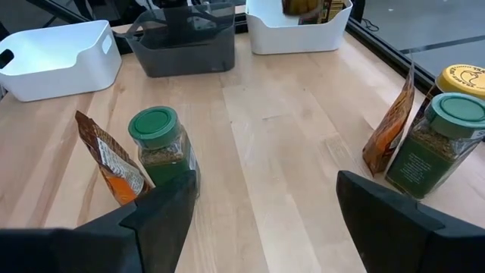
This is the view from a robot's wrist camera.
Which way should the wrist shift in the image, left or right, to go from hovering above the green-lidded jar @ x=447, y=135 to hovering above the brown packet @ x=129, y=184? left
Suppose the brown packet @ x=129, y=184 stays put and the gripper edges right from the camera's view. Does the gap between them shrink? no
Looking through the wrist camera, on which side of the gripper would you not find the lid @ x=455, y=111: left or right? left
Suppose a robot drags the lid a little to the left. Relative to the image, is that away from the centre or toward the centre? toward the centre
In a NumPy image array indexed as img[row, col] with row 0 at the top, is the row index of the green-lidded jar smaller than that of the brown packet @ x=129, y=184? yes
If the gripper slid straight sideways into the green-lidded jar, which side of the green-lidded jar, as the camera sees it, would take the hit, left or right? left
